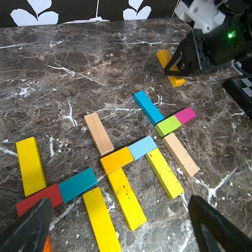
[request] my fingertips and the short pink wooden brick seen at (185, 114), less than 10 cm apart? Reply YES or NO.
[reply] NO
